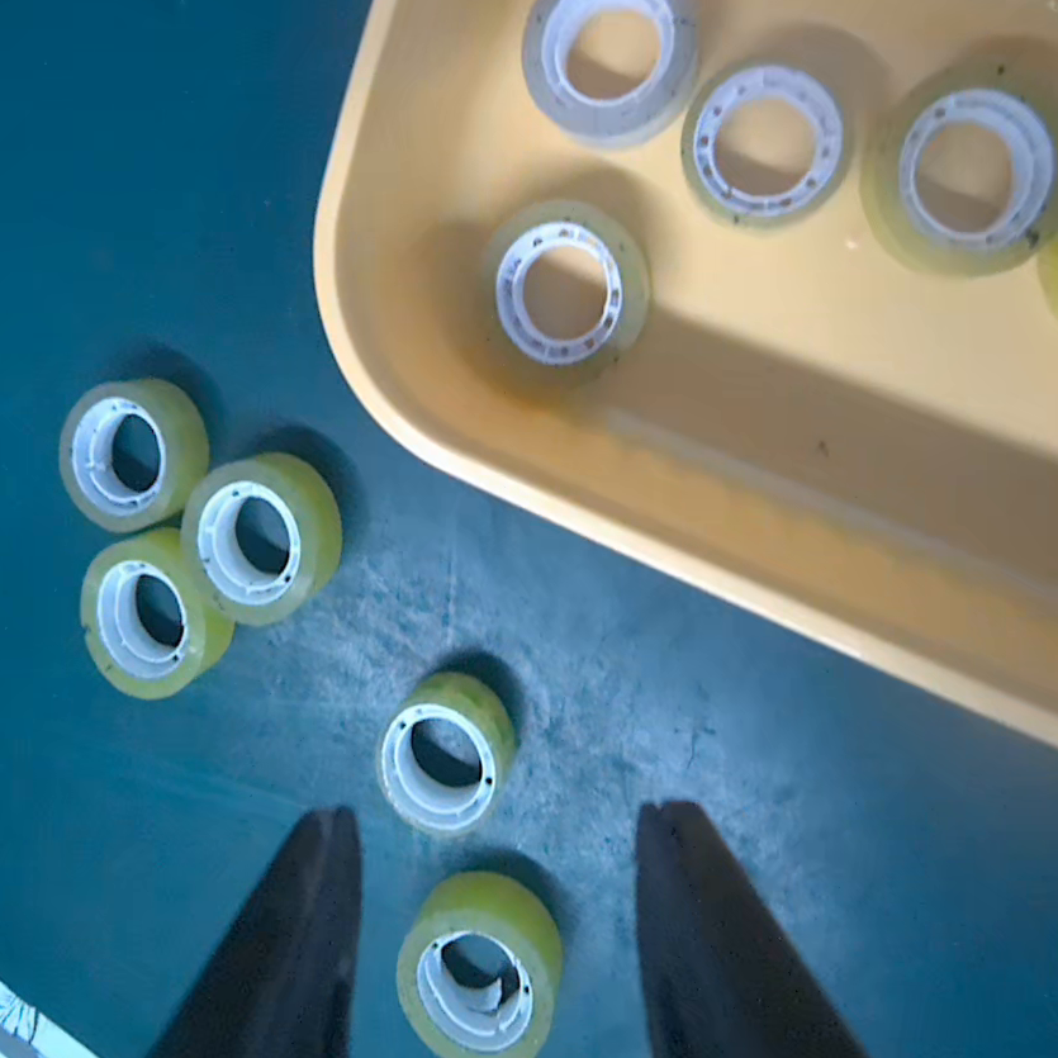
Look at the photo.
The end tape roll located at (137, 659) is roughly 5 cm across.
